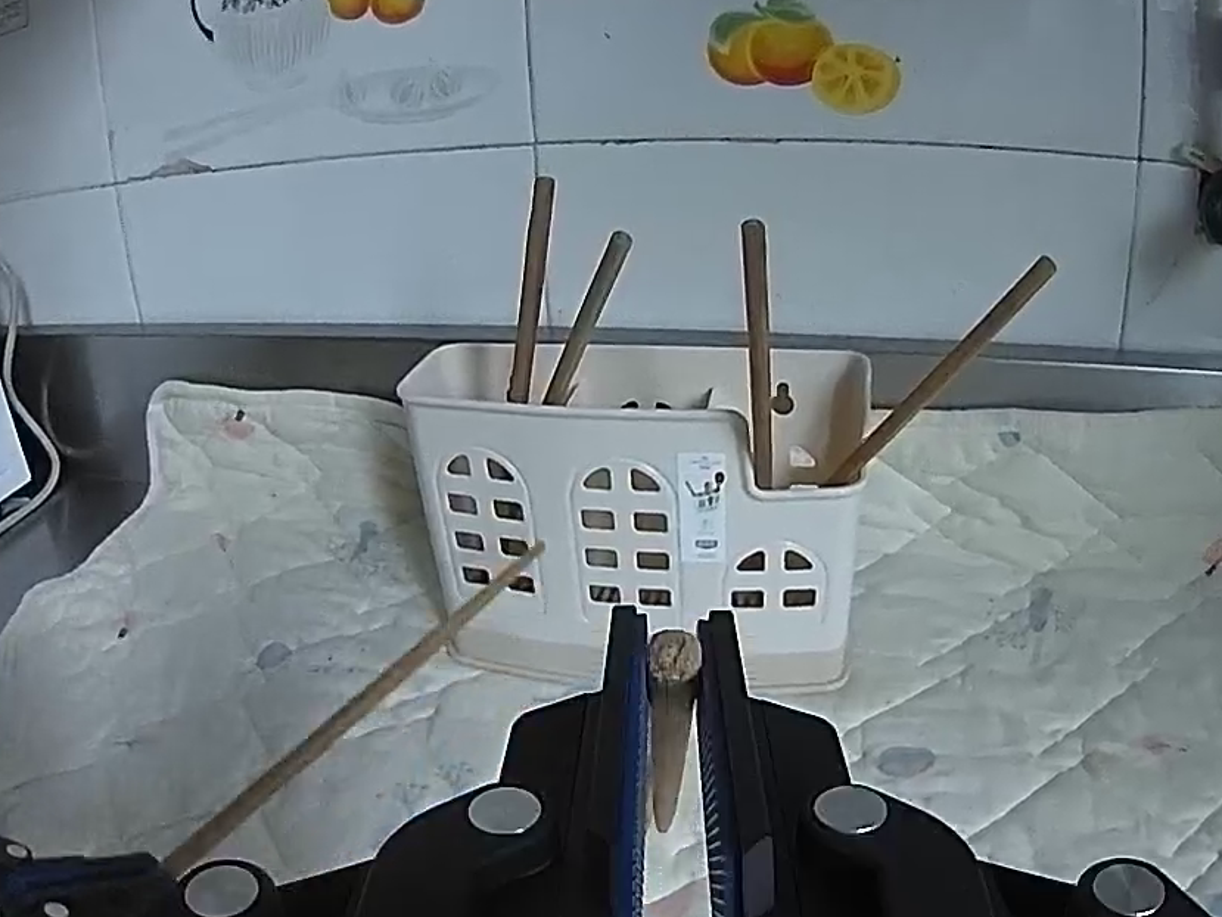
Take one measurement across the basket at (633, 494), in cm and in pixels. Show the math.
Real span ~ 18.7 cm
Opposite edges: (423, 506), (855, 522)
Apparent span = sqrt((855 - 423)**2 + (522 - 506)**2) = 432 px
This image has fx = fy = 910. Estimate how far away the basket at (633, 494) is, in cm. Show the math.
Depth = focal length * real span / apparent span = 910 * 18.7 / 432 = 39.4 cm
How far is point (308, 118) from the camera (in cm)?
50.9
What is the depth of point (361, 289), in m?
0.551
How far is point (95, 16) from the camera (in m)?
0.506
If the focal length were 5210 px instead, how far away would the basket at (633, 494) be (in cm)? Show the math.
Depth = focal length * real span / apparent span = 5210 * 18.7 / 432 = 225.5 cm
